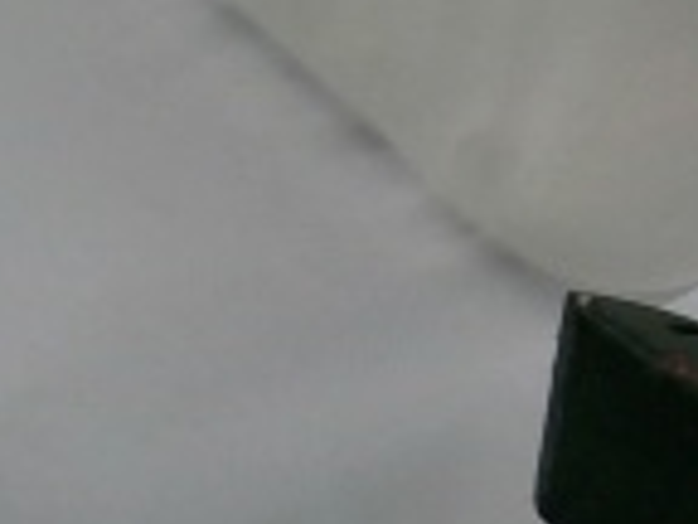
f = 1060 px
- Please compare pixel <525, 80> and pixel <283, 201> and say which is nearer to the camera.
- Pixel <525, 80>
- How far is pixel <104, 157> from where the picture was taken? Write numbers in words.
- Twenty centimetres
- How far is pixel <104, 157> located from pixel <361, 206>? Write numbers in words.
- Five centimetres
